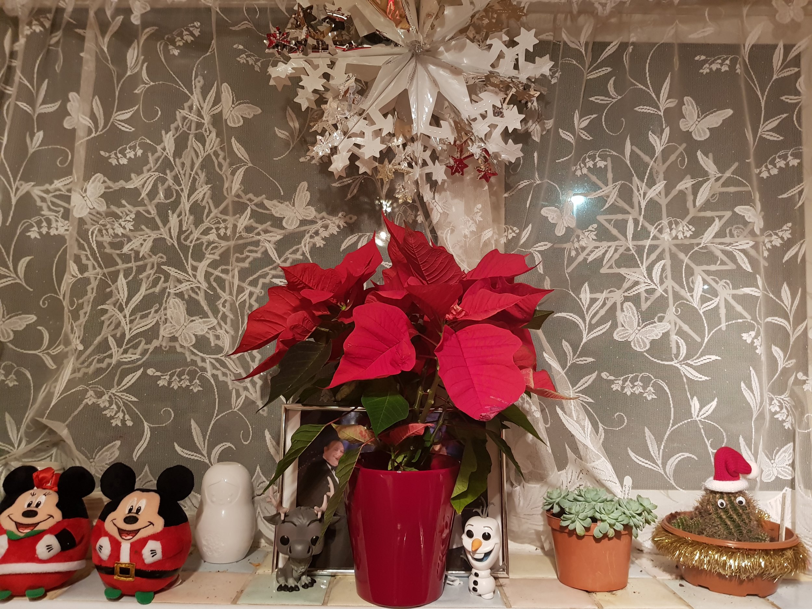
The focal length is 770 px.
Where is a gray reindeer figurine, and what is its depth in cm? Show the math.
Location: (298, 541)
Endpoints: (289, 591), (328, 479)
Apparent size = √((328 - 289)² + (591 - 479)²) = 119 px
Real size ≈ 13.0 cm
Depth = focal length · real size / apparent size = 770 · 13.0 / 119 = 84.1 cm
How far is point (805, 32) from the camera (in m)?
0.964
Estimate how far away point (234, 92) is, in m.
1.025
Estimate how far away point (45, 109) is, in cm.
101.6
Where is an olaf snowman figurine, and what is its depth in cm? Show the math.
Location: (481, 553)
Endpoints: (481, 515), (483, 598)
Apparent size = √((483 - 481)² + (598 - 515)²) = 83 px
Real size ≈ 8.9 cm
Depth = focal length · real size / apparent size = 770 · 8.9 / 83 = 82.6 cm
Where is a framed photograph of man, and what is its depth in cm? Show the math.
Location: (323, 468)
Endpoints: (281, 445), (507, 544)
Apparent size = √((507 - 281)² + (544 - 445)²) = 247 px
Real size ≈ 29.0 cm
Depth = focal length · real size / apparent size = 770 · 29.0 / 247 = 90.4 cm
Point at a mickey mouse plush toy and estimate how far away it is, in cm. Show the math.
Location: (141, 533)
Endpoints: (128, 594), (166, 469)
Apparent size = √((166 - 128)² + (594 - 469)²) = 131 px
Real size ≈ 13.9 cm
Depth = focal length · real size / apparent size = 770 · 13.9 / 131 = 81.7 cm
